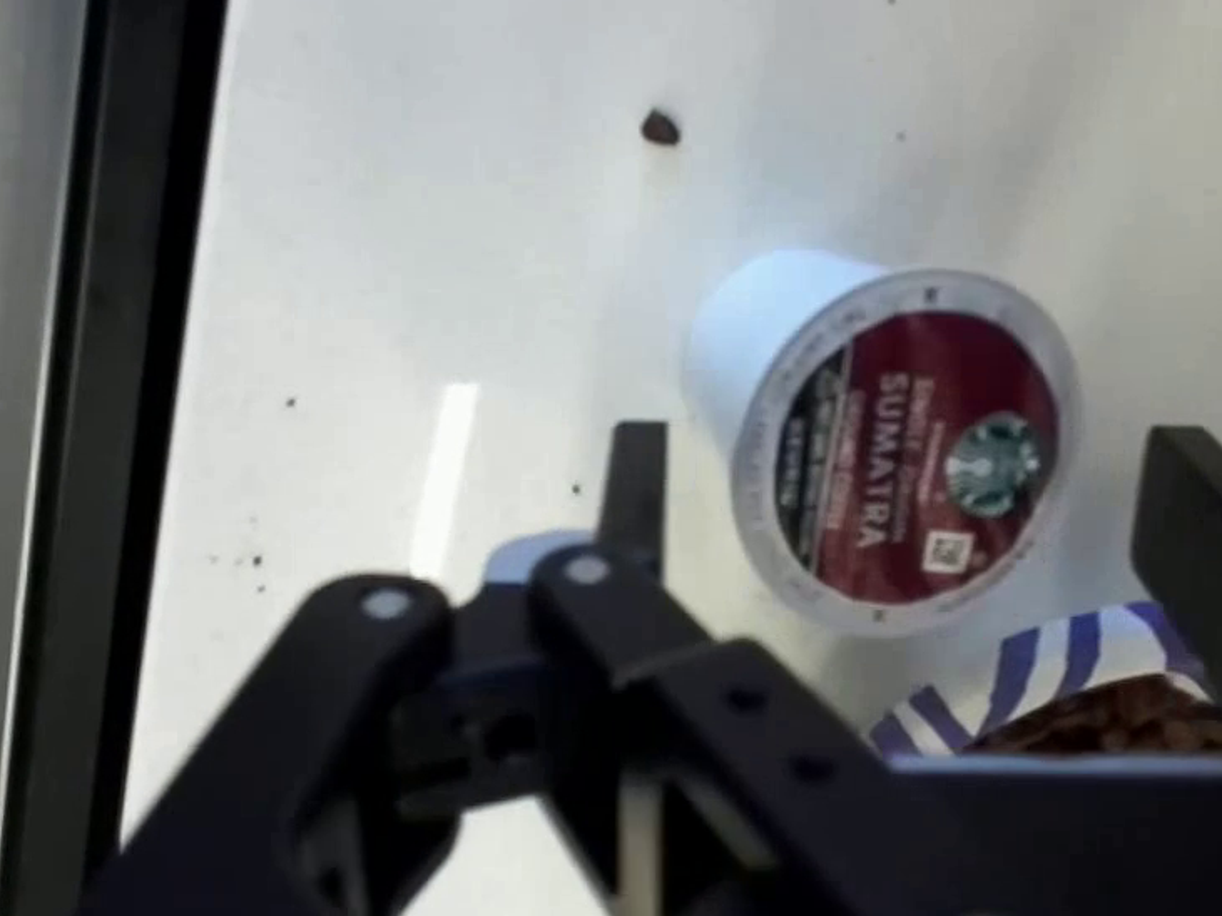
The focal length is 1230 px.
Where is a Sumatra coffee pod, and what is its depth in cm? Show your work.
Location: (880, 381)
Edges: (849, 633), (901, 272)
Apparent size = √((901 - 849)² + (633 - 272)²) = 365 px
Real size ≈ 4.9 cm
Depth = focal length · real size / apparent size = 1230 · 4.9 / 365 = 16.5 cm
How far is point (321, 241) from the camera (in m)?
0.175
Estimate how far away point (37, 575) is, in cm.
22.9
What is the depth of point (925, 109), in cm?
19.3
